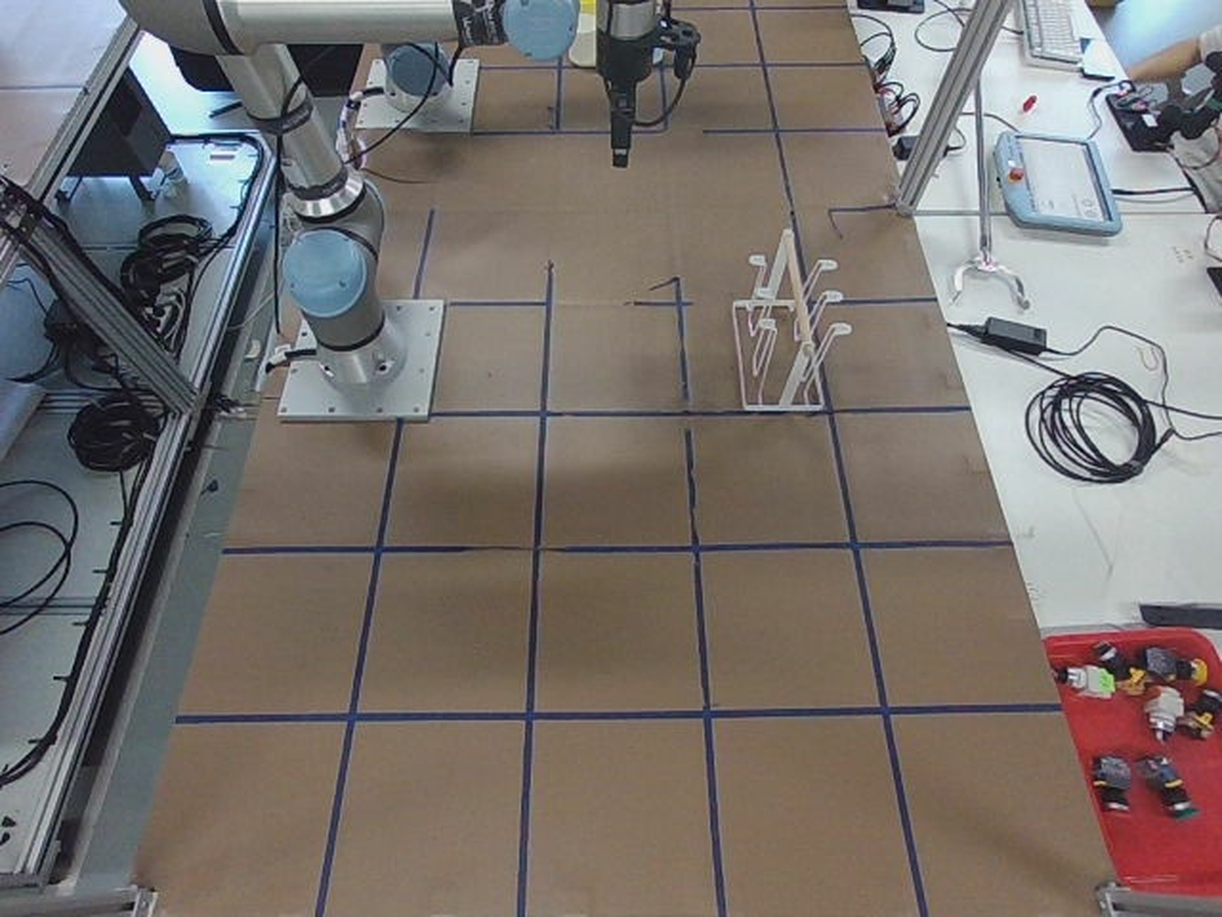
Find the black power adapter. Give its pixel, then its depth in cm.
(1005, 329), 132.4 cm
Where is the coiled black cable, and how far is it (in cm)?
(1089, 428), 121.5 cm
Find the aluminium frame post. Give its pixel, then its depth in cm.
(980, 37), 109.8 cm
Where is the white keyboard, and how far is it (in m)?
(1054, 39), 1.765 m
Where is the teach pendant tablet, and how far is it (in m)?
(1051, 184), 1.517 m
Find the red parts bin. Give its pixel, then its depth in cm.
(1144, 703), 100.2 cm
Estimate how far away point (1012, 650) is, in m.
0.978
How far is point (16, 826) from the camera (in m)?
1.457
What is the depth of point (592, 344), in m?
1.255
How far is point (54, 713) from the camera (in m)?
1.569
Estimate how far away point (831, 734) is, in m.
0.929
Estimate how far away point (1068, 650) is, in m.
1.035
